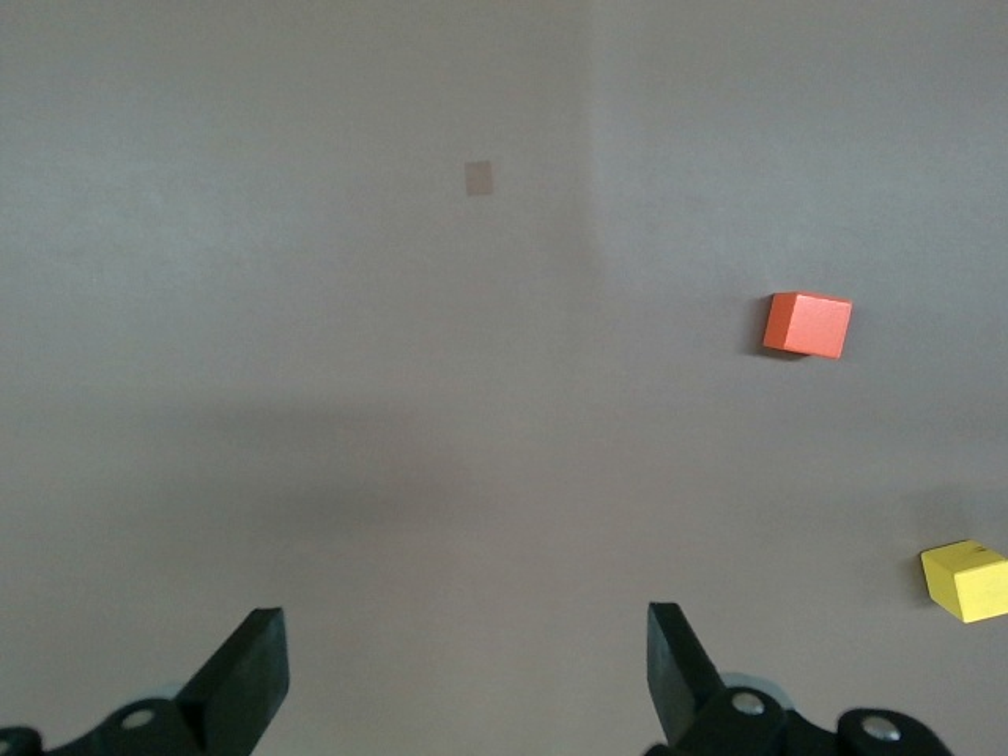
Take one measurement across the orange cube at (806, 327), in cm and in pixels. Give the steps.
Physical span ≈ 5.1 cm
Edges: (801, 354), (813, 293)
Span in pixels = sqrt((813 - 801)^2 + (354 - 293)^2) = 62 px
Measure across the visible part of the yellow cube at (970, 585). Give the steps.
Physical span ≈ 6.8 cm
Edges: (959, 541), (979, 619)
Span in pixels = sqrt((979 - 959)^2 + (619 - 541)^2) = 81 px
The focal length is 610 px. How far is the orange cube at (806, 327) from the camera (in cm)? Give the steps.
Distance from the camera = focal length * physical span / span in pixels = 610 * 5.1 / 62 = 50.2 cm
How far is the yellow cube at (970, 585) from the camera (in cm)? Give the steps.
Distance from the camera = focal length * physical span / span in pixels = 610 * 6.8 / 81 = 51.2 cm
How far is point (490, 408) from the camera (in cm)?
56.8
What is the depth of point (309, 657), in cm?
60.6
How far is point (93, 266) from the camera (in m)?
0.560
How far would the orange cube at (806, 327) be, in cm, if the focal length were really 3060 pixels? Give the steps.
Distance from the camera = focal length * physical span / span in pixels = 3060 * 5.1 / 62 = 251.7 cm
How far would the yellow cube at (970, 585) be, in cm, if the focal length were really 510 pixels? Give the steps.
Distance from the camera = focal length * physical span / span in pixels = 510 * 6.8 / 81 = 42.8 cm
